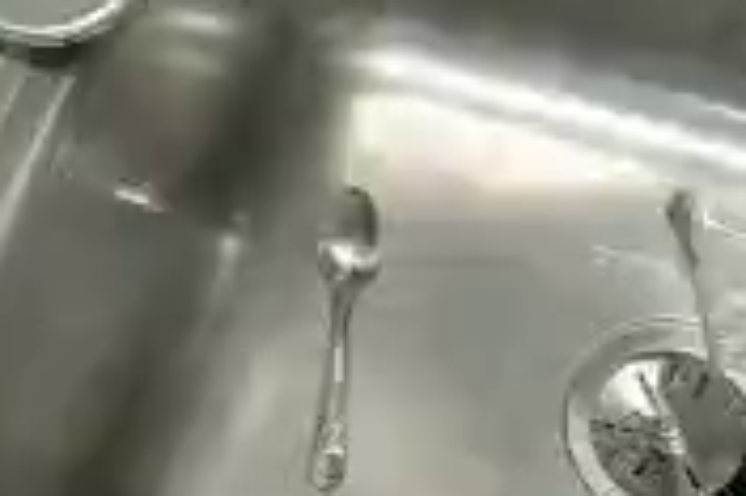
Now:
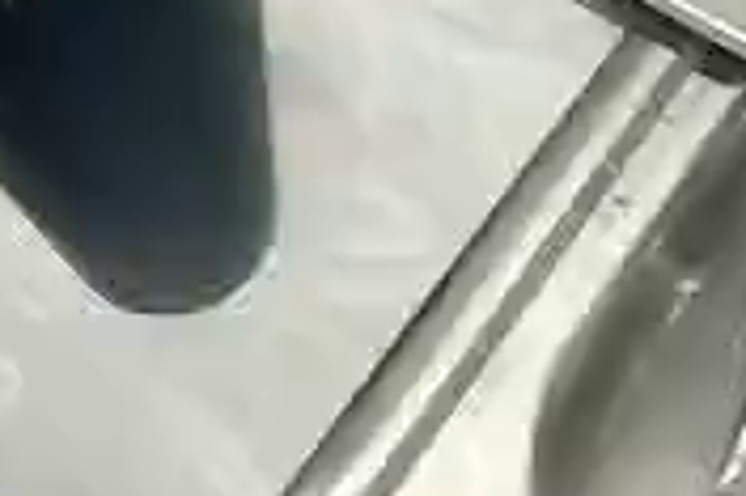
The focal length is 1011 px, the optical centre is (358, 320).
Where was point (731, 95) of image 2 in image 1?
[67, 81]
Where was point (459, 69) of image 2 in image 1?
out of view
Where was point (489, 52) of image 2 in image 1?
out of view
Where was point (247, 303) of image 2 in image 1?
out of view
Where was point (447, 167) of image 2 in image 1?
out of view
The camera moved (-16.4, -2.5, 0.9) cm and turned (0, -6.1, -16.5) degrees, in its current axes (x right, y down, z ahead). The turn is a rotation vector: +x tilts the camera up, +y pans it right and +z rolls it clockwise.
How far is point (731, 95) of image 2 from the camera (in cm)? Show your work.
Match in image 1: (67, 81)
Lens distortion: small
With the camera's turn undone = (67, 81) rotated by (0, 6.1, 16.5) degrees = (256, 30)
Disparity in x = 256 - 731 = -475 px
Pixels from centre = 256 - 358 = -102 px
Depth = (focal length · move right - pixels from centre · move ahead) / disparity = (1011 · (-16.4) - (-102) · 0.9) / (-475) = (-16580.4 - (-91.8)) / (-475) = -16488.6 / (-475) = 34.7 cm
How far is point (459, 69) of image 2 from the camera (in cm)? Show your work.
Match in image 1: out of view, so can't triangulate
Estimated depth ≈ 35.1 cm
